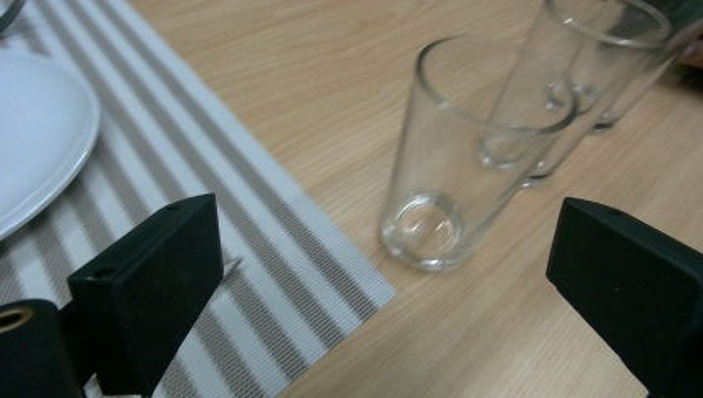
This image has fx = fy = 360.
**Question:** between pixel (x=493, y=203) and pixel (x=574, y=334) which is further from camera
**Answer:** pixel (x=574, y=334)

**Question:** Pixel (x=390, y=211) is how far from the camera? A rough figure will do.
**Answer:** roughly 19 cm

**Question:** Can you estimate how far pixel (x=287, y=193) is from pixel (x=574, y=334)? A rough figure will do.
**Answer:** roughly 18 cm

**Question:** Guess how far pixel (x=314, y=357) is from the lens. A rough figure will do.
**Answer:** roughly 17 cm

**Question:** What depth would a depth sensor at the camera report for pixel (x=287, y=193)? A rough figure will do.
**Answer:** roughly 23 cm

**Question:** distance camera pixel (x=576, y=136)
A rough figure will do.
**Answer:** roughly 22 cm

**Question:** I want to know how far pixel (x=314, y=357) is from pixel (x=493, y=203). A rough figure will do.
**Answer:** roughly 11 cm

